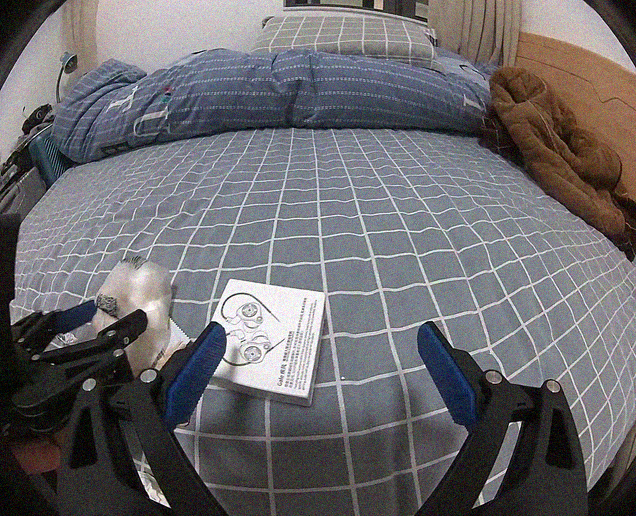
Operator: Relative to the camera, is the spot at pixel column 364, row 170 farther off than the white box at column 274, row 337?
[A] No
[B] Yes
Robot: B
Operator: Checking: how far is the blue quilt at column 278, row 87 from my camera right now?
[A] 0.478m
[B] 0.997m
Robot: A
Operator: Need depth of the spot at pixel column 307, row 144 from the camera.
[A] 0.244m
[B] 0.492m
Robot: B
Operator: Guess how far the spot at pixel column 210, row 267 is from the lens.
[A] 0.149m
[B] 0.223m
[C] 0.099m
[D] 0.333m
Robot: B
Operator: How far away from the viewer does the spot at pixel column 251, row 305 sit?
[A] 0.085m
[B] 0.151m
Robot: B
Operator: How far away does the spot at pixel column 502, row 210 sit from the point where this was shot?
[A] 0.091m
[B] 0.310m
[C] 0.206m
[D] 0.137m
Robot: B
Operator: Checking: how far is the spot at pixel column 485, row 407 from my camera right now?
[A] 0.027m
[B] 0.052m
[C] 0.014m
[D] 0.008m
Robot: B
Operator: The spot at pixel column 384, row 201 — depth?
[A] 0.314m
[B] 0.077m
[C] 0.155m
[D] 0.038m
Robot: A
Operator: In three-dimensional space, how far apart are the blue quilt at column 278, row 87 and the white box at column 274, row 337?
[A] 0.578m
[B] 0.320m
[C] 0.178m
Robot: A
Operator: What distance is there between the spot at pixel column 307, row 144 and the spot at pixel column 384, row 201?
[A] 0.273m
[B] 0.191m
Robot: A
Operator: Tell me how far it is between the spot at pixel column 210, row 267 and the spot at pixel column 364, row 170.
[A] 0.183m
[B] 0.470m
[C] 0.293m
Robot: C
